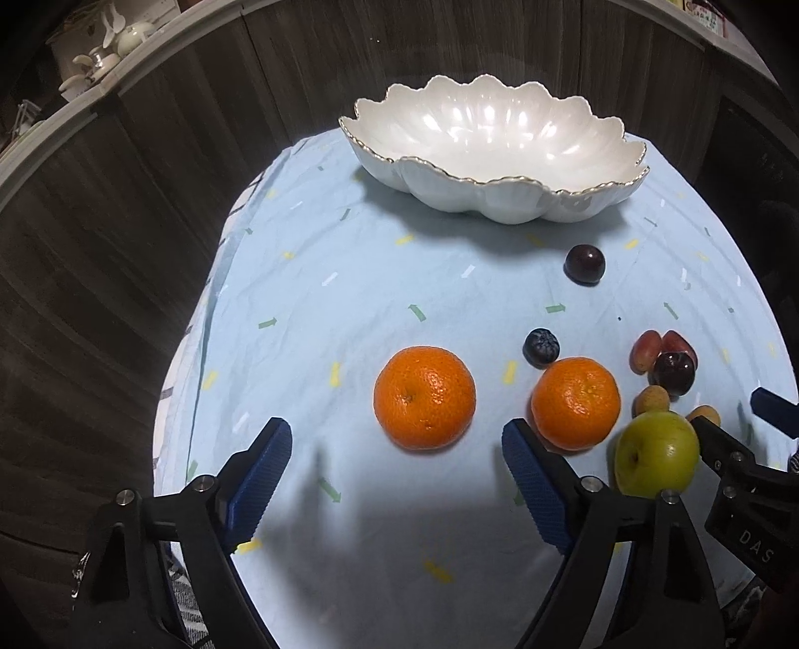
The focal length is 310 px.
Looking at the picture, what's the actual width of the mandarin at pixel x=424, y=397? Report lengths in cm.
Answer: Probably around 4.6cm.
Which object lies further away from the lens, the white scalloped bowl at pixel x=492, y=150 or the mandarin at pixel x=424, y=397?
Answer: Probably the white scalloped bowl.
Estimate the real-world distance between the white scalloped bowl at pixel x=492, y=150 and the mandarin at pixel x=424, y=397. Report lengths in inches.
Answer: About 11.4in apart.
